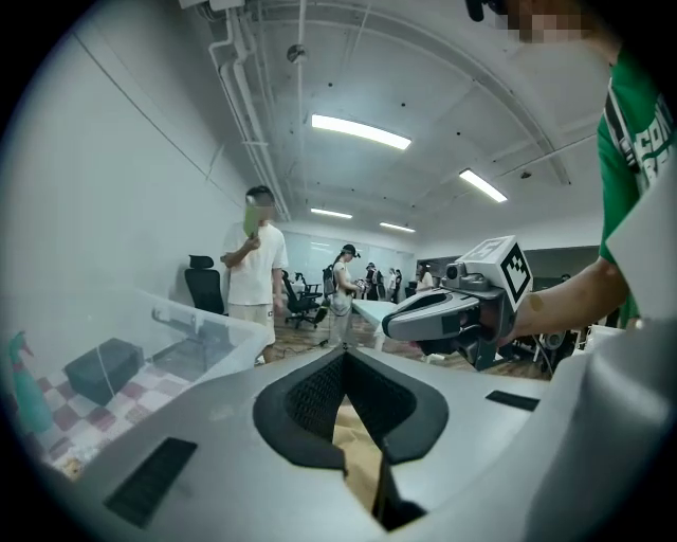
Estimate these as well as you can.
Estimate how far from the lens the surface at (426, 186) is. Answer in centimetres. Return JSON.

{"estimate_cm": 362}

Between the surface at (219, 299) and the surface at (352, 226), what's closest to the camera? Return JSON.

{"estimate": "surface at (219, 299)"}

How far is the surface at (286, 222) to the surface at (352, 226)? Answer in centimetres. Return JSON.

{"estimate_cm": 238}

